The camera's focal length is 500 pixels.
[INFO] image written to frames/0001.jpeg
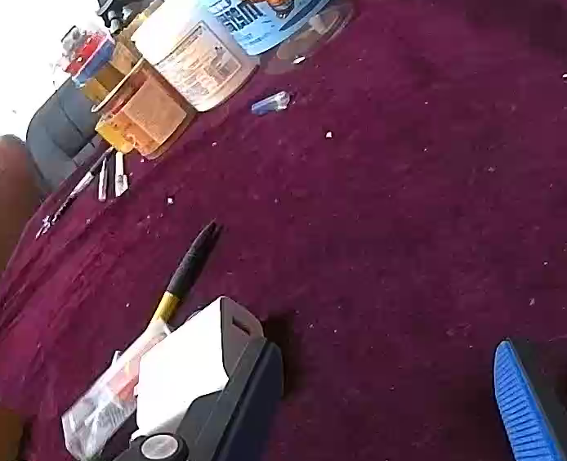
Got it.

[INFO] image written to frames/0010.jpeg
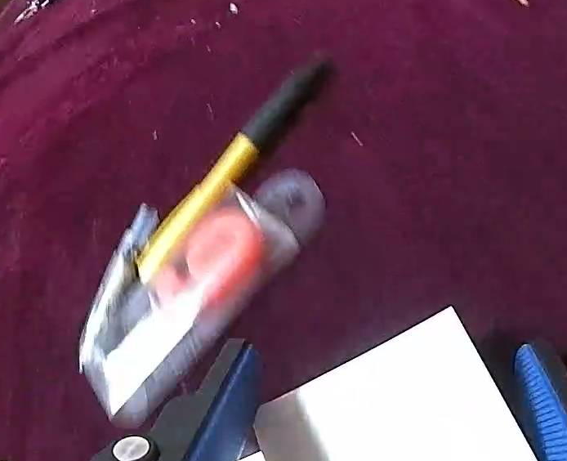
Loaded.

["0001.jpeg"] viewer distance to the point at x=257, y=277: 24.9cm
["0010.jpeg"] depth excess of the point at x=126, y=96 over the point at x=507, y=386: 16.7cm
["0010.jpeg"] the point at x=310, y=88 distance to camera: 20.4cm
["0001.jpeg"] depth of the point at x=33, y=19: 160.3cm
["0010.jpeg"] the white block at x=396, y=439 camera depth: 10.1cm
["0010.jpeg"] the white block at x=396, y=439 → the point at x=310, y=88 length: 14.7cm
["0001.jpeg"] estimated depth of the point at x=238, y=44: 44.5cm
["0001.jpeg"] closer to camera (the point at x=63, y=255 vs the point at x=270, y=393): the point at x=270, y=393
